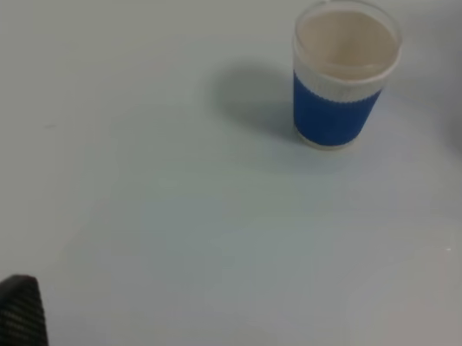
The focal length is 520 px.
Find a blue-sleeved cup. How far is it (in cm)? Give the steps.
Location: (348, 39)
Edge pixels: (294, 73), (389, 73)
Apparent size = 389 - 294 = 95 px
Actual size ≈ 6.1 cm
Depth = focal length * actual size / apparent size = 520 * 6.1 / 95 = 33.4 cm
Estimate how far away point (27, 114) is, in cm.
43.5
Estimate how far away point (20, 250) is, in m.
0.370
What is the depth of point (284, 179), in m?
0.399
